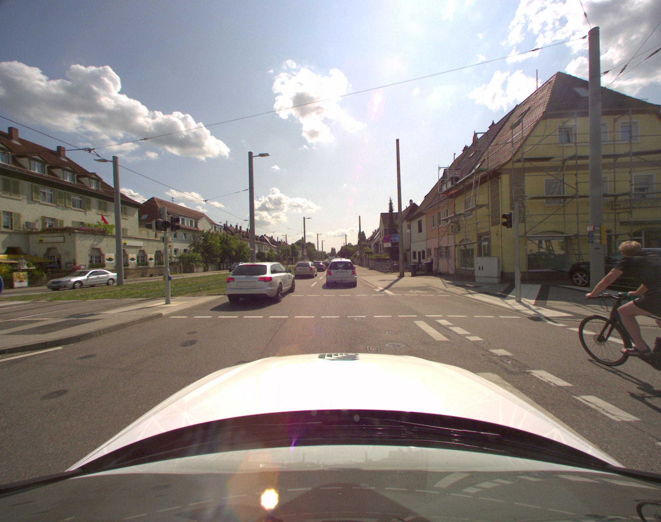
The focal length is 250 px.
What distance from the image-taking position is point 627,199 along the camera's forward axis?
13.3 m

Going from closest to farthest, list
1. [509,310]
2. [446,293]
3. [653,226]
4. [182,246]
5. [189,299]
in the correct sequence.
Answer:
1. [509,310]
2. [189,299]
3. [446,293]
4. [653,226]
5. [182,246]

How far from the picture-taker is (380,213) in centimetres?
5386

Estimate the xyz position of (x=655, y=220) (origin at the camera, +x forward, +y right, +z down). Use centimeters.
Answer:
(1299, 1679, -204)

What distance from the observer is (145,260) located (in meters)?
32.3

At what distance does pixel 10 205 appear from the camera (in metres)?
22.5

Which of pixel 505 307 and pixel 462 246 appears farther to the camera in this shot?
pixel 462 246

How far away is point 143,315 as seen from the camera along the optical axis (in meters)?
6.71

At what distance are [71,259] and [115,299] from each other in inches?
802

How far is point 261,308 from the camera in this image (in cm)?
803

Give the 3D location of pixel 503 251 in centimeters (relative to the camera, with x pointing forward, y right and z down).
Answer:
(1378, 937, -41)

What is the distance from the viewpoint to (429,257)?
25193 mm

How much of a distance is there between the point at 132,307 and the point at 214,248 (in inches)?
1698

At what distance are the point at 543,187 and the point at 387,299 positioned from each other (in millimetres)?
11539

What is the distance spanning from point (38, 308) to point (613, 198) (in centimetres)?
2690

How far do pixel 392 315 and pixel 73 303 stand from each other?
13.0 meters

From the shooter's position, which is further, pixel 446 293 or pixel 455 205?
pixel 455 205

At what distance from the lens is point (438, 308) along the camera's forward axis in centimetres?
768

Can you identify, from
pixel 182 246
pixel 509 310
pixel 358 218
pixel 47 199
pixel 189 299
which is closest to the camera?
pixel 509 310

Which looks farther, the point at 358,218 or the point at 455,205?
the point at 358,218

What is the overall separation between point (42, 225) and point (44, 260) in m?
4.26

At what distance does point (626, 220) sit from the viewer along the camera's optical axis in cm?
1242

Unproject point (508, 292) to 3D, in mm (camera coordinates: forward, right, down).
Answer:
(10485, 7356, 1382)
